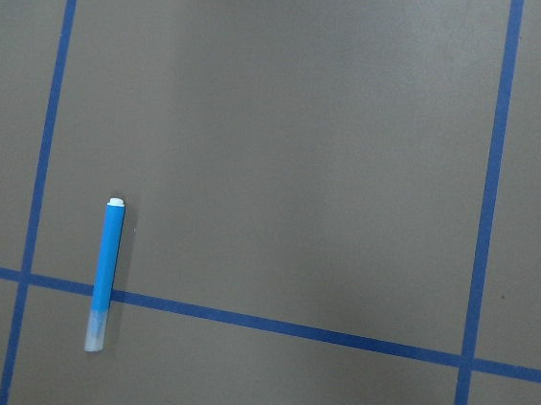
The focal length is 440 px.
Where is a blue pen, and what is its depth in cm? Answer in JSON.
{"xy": [114, 213], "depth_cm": 38.9}
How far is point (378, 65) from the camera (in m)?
0.382
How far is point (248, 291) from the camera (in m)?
0.382
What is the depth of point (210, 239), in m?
0.390
